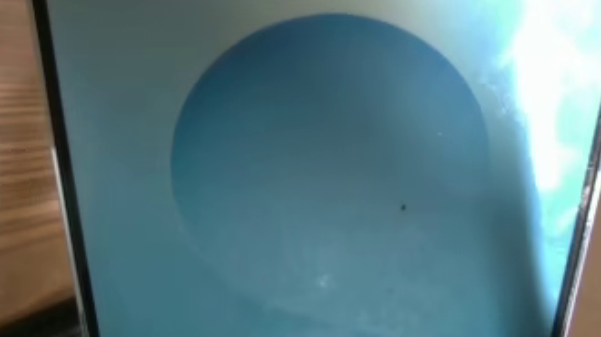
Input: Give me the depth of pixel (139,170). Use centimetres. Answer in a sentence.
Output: Seen from the camera, pixel (139,170) lies at a depth of 7.6 centimetres.
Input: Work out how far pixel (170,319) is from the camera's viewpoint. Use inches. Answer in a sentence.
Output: Pixel (170,319) is at a depth of 3.2 inches.
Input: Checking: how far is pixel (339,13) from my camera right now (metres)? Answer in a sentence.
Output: Pixel (339,13) appears at a camera distance of 0.071 metres.
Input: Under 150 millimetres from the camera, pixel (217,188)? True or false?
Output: true
